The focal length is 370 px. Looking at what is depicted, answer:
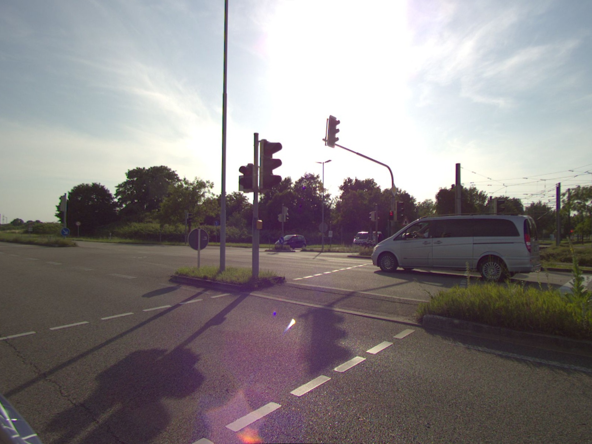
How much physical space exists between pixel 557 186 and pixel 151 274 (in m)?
58.5

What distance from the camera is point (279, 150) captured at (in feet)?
28.4

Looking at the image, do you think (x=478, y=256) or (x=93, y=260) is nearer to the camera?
(x=478, y=256)

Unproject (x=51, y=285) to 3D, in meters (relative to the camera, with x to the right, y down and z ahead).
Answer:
(-6.09, 1.54, 9.15)

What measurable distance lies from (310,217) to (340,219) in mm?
5499

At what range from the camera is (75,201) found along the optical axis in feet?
236

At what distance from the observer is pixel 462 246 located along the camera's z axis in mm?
10965

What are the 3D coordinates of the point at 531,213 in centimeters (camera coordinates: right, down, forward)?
(639, -23, 1007)

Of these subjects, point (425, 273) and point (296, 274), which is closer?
point (296, 274)

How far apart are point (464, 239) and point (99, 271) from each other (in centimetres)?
1155

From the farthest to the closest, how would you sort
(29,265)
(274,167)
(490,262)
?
(29,265), (490,262), (274,167)

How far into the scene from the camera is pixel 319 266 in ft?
47.7

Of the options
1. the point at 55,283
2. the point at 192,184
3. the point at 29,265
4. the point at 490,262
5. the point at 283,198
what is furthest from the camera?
the point at 283,198

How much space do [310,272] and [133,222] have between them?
68250 millimetres

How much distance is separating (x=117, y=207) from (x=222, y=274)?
78974mm

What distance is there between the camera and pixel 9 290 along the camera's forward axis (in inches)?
335

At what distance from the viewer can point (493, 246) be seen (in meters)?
10.4

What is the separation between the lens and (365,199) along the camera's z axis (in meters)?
66.1

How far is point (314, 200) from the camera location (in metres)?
79.9

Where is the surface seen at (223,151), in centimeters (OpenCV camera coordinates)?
(-185, -174, 942)

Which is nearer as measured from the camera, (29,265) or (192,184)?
(29,265)

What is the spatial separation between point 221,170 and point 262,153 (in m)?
1.58

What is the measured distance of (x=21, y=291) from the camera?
843 centimetres
